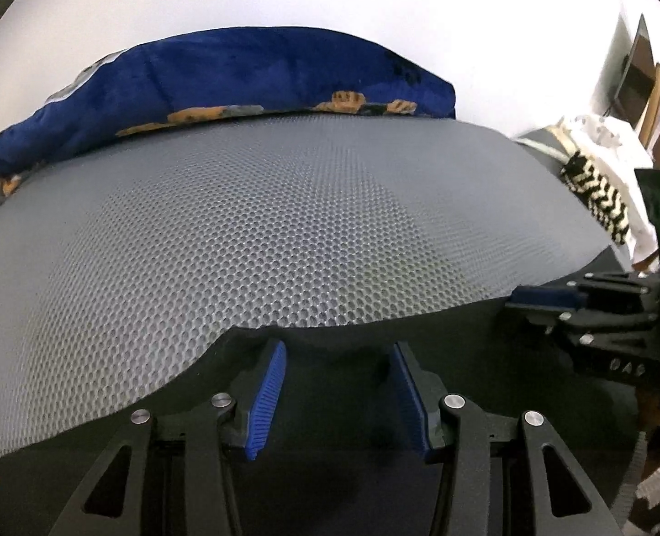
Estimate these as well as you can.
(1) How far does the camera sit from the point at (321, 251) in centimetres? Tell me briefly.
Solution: Close to 17.9 cm.
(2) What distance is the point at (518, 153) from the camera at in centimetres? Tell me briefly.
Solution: That's 44.3 cm.
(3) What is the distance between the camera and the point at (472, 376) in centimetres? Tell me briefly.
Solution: 13.8 cm or so.
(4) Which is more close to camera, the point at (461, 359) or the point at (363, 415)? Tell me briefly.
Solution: The point at (363, 415) sits closer.
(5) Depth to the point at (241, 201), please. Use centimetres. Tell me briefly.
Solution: Roughly 19.7 cm.
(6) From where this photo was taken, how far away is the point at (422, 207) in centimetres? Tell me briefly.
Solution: Maybe 23.2 cm.
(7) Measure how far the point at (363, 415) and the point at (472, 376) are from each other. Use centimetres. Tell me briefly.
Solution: approx 7.0 cm
